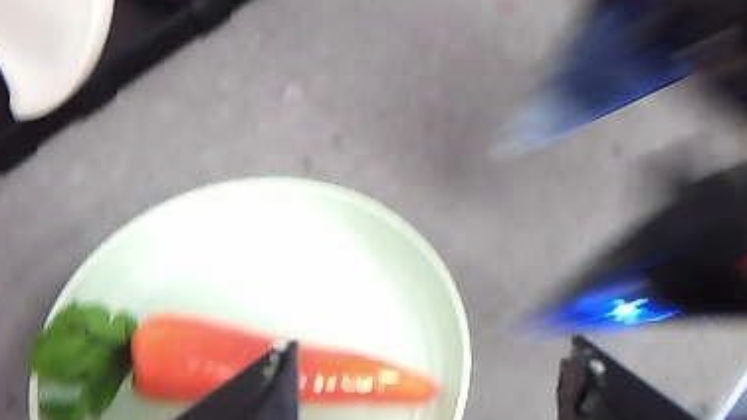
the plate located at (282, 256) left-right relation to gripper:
Left.
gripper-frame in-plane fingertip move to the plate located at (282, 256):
Left: 7.9 centimetres, down: 12.8 centimetres.
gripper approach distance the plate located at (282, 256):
31.5 centimetres.
